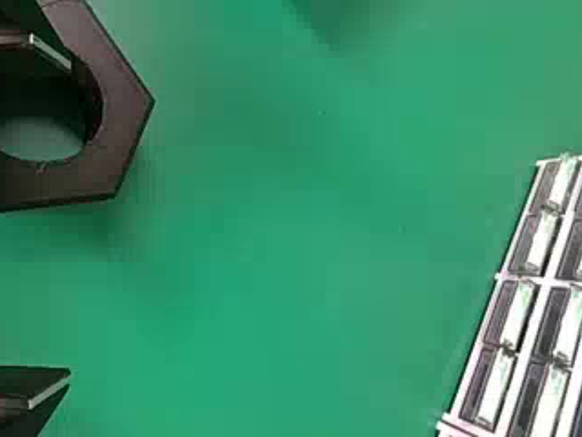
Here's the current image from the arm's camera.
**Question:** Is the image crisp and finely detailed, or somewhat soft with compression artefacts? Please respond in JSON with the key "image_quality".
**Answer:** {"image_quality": "somewhat soft with compression artefacts"}

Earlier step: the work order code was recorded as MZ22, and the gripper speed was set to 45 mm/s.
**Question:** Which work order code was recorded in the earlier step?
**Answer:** The recorded work order code was MZ22.

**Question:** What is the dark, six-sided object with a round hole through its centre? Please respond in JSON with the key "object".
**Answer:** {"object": "hex nut"}

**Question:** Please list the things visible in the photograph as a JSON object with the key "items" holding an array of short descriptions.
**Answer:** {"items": ["dark hex nut", "black gripper fingers", "pale gridded object with dark and white rectangular sections", "green surface"]}

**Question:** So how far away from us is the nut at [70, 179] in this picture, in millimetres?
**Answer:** 158mm

